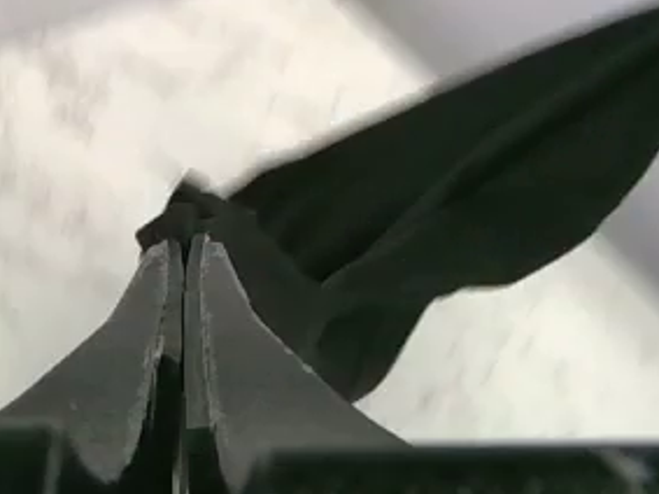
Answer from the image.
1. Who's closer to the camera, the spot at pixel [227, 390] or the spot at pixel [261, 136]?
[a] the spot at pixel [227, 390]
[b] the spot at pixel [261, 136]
[a]
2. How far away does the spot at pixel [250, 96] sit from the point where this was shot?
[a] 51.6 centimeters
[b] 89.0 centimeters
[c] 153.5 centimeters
[b]
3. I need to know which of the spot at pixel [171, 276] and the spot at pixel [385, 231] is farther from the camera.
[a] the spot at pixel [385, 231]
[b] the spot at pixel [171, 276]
[a]
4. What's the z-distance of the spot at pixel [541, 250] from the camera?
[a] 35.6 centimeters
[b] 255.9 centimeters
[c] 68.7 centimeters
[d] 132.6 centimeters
[a]
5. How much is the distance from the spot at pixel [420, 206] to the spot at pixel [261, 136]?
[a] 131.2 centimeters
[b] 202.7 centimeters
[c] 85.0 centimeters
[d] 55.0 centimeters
[d]
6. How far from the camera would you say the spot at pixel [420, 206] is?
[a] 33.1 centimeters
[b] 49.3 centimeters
[a]
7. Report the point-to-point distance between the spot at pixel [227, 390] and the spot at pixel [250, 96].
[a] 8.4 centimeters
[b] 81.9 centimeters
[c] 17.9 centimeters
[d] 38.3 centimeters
[b]
